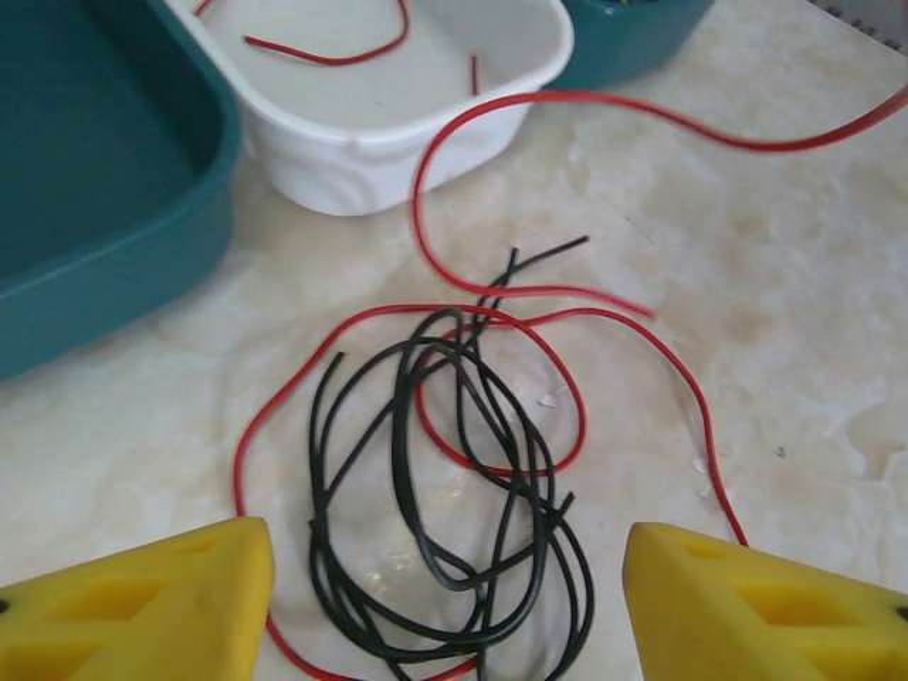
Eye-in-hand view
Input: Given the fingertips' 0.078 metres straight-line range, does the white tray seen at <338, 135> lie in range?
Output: no
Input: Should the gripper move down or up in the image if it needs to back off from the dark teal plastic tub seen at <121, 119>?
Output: down
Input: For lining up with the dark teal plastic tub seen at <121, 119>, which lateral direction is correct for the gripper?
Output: left
